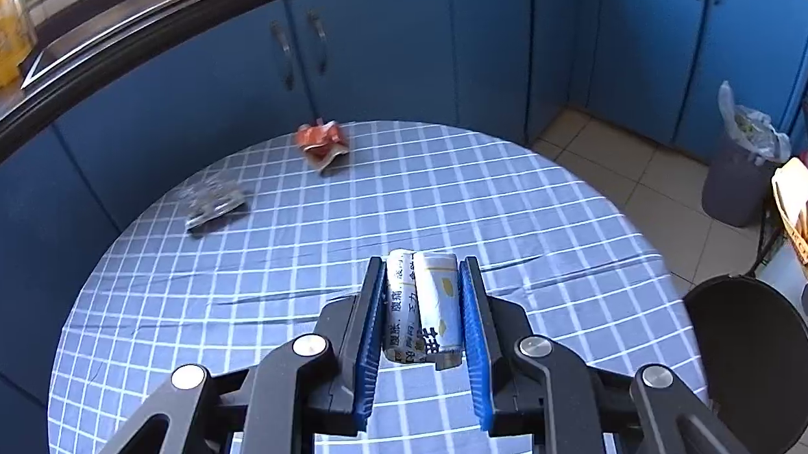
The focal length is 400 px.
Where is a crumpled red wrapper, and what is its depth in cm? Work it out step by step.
Position in the image: (320, 144)
Opposite edges: (303, 155), (342, 130)
Apparent span = sqrt((342 - 303)**2 + (155 - 130)**2) = 46 px
Actual span ~ 5.2 cm
Distance = focal length * actual span / apparent span = 400 * 5.2 / 46 = 45.2 cm
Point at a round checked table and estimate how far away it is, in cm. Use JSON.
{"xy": [554, 215], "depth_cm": 34.9}
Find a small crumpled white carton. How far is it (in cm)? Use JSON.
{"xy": [424, 309], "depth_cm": 10.1}
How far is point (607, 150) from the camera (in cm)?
135.6
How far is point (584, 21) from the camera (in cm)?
128.3
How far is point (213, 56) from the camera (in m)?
0.47
